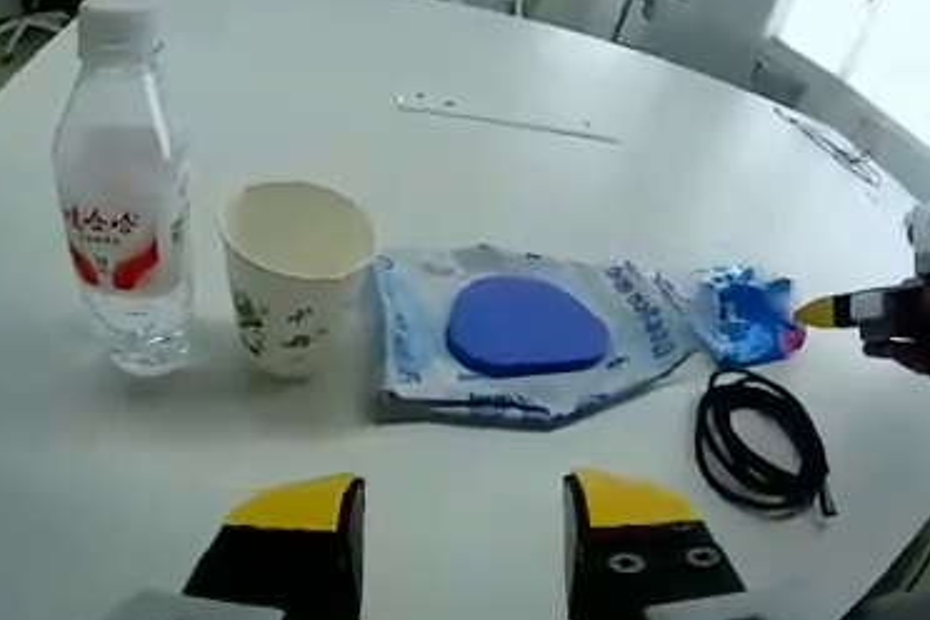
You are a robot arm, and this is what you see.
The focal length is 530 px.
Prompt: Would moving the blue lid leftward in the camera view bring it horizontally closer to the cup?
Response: yes

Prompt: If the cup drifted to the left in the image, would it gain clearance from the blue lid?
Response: yes

